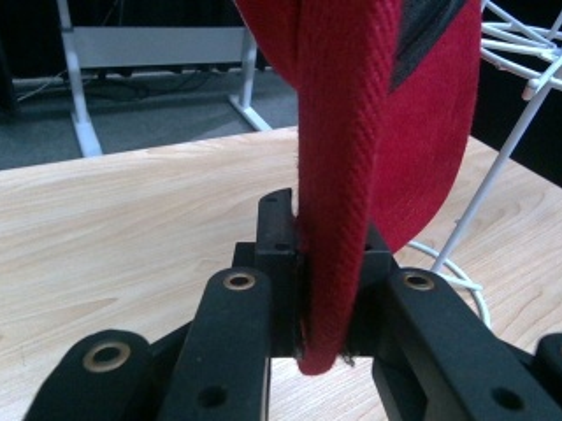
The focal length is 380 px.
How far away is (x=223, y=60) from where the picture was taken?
5.554ft

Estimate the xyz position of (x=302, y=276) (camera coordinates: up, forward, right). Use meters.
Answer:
(-0.015, 0.086, 0.005)

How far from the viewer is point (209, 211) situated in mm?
368

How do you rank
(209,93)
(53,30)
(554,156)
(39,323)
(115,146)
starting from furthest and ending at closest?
1. (209,93)
2. (53,30)
3. (115,146)
4. (554,156)
5. (39,323)

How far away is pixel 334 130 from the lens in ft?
0.22

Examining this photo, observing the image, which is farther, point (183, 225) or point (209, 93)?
point (209, 93)

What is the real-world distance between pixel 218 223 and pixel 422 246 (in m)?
0.20

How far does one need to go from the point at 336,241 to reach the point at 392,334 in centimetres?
2.1

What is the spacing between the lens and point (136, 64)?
1526mm

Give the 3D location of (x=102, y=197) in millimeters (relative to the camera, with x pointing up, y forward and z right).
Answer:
(13, 359, -170)

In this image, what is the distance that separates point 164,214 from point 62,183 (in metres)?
0.11

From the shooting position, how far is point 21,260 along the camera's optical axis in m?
0.29

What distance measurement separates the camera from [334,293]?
0.251 ft

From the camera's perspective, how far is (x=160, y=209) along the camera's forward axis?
1.178 ft

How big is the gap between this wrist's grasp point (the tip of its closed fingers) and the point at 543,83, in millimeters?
137

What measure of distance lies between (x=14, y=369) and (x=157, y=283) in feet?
0.34

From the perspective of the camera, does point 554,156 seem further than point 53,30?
No

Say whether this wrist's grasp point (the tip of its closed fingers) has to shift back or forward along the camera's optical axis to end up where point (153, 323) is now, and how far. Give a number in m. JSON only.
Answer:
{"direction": "forward", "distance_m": 0.151}

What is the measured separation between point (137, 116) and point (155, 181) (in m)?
1.47

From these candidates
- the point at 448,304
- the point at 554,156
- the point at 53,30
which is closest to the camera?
the point at 448,304

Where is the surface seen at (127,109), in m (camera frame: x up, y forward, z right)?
(0.468, 1.745, -0.714)

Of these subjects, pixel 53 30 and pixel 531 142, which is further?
pixel 53 30

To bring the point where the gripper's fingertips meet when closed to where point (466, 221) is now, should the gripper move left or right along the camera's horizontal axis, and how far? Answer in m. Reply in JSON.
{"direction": "right", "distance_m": 0.118}

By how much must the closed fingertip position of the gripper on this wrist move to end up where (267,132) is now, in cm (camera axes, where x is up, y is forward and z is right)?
(11.3, 39.9, -2.5)

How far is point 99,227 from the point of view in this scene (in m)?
0.33

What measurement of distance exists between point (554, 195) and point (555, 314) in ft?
0.76

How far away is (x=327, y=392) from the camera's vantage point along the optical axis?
248 mm
